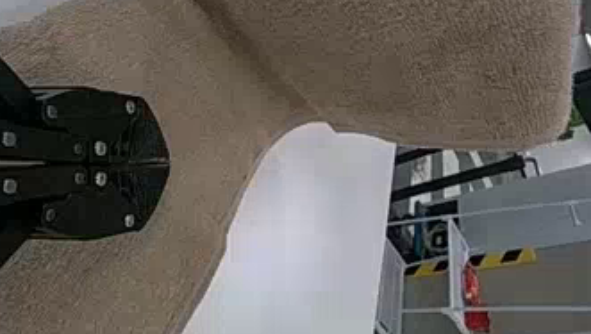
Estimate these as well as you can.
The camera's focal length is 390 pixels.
depth of the surface at (418, 231) Maybe 2.60 meters.
What's the extra depth of the surface at (390, 308) beyond the surface at (241, 322)? About 1.80 meters further away.
Under 4 meters from the camera, the surface at (588, 229)? Yes
How far away from the viewer does the surface at (497, 252) sit? The surface at (497, 252) sits about 2.14 meters away.
How much extra distance from the camera does the surface at (574, 184) have compared with the surface at (281, 290)? It's 1.87 meters deeper.
